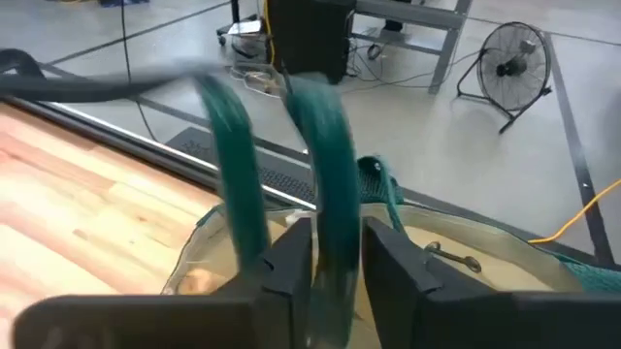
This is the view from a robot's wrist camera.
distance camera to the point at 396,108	2.19 meters.
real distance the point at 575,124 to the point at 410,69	1.24 meters.
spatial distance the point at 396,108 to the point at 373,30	0.81 meters.
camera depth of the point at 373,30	2.56 meters.
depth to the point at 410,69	2.67 meters.
